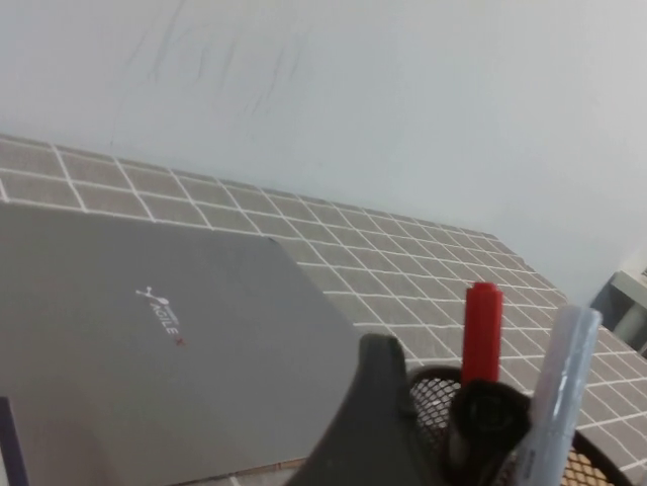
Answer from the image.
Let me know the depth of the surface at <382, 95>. roughly 58.5 cm
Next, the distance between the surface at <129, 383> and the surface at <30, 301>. roughly 6.7 cm
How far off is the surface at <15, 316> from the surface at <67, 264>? roughly 5.8 cm
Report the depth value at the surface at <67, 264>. roughly 33.6 cm
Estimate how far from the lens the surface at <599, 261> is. roughly 100.0 cm
